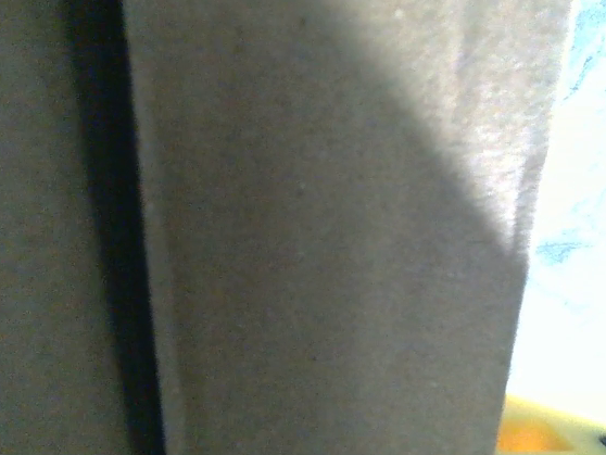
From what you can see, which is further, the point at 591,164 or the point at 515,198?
the point at 591,164

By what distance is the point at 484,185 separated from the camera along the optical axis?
0.043 m

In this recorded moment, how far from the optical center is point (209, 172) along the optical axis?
0.042 meters

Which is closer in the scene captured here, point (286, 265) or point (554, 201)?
point (286, 265)

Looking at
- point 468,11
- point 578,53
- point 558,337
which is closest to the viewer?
point 468,11

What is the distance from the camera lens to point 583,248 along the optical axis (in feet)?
0.566

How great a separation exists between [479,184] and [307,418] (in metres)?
0.033

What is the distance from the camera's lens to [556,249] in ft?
0.573

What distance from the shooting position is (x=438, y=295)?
0.047 meters

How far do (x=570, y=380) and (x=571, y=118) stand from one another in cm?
11.6

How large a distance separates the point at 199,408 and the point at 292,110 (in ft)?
0.113

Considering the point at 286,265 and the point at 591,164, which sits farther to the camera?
the point at 591,164

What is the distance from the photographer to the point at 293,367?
0.157 ft

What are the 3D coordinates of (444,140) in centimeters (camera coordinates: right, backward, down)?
(1.4, -4.2, -0.9)

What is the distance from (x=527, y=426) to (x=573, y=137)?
0.138 metres

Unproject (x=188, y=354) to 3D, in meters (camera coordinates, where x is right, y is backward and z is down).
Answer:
(-0.013, -0.047, 0.014)

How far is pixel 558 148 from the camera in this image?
0.165 meters

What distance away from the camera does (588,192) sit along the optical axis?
168 mm

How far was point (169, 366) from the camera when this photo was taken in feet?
0.156

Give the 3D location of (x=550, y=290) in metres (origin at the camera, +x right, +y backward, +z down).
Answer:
(0.107, -0.179, 0.027)

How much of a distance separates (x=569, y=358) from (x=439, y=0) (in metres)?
0.197

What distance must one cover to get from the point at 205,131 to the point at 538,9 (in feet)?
0.107

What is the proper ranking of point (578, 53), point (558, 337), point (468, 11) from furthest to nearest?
point (558, 337)
point (578, 53)
point (468, 11)
